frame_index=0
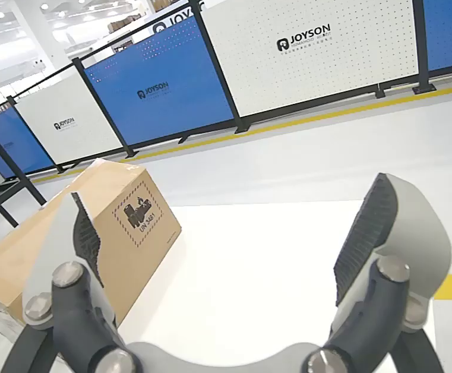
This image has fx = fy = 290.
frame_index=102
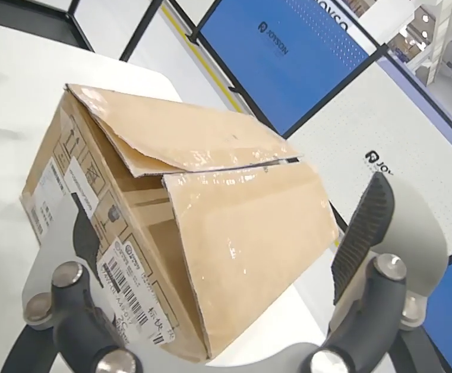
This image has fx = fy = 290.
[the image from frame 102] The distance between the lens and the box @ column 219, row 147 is 0.31m.
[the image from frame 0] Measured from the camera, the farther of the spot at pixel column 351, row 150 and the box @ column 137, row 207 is the spot at pixel column 351, row 150.
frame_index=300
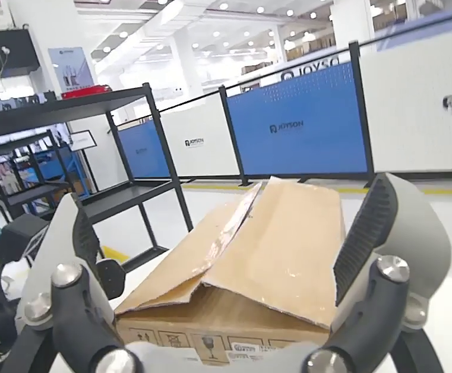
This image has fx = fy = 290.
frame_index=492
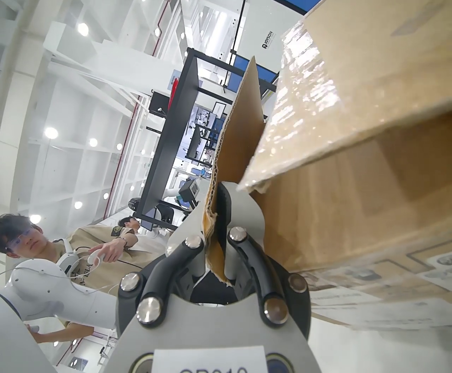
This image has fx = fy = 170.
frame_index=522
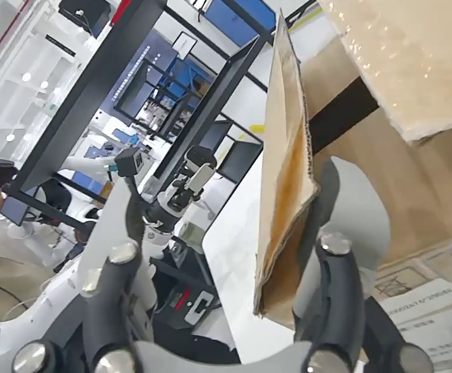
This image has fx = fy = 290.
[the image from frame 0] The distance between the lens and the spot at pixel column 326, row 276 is 0.40m.
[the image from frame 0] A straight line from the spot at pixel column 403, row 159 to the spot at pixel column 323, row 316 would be 1.37m long.
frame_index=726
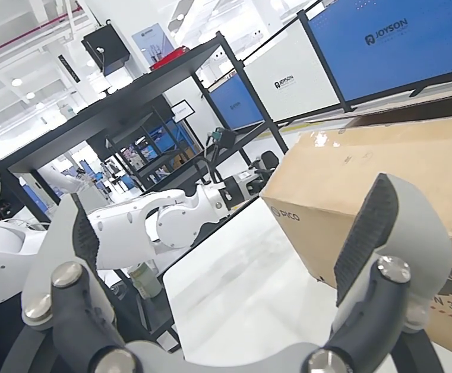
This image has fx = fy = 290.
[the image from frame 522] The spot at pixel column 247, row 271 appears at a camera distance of 0.51m.
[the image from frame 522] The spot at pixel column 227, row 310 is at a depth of 0.49m.
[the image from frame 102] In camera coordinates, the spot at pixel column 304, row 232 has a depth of 0.35m.
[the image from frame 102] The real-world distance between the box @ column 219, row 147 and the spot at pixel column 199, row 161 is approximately 0.05m.
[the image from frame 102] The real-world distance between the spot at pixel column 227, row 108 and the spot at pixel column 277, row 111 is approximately 0.48m.
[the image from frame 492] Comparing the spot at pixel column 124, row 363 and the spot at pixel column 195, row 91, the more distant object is the spot at pixel column 195, row 91.
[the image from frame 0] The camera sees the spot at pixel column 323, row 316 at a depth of 0.36m.
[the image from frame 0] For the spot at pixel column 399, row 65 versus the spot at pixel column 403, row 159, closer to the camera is the spot at pixel column 403, row 159.
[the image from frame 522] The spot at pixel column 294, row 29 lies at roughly 3.37m from the camera.
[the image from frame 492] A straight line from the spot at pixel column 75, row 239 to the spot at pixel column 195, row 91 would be 1.01m long.
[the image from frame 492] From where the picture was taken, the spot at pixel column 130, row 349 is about 0.06m away.
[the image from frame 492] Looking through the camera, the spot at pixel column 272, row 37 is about 2.54m away.
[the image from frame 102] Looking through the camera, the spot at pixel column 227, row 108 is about 2.47m away.
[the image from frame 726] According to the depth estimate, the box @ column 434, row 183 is 0.21m from the camera.
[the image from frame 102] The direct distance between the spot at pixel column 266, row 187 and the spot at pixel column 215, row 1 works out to 3.02m.
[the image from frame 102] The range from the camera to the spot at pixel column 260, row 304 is 0.24m.
